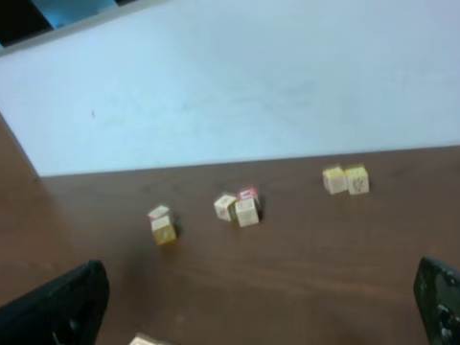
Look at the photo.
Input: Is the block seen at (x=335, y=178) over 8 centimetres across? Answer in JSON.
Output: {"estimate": false}
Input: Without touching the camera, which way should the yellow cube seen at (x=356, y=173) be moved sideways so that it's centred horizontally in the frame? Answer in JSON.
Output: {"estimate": "left"}
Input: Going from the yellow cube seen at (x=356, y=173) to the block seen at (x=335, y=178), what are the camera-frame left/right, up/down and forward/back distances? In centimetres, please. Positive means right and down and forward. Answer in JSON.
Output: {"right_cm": -3.1, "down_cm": 0.8, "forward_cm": 0.8}
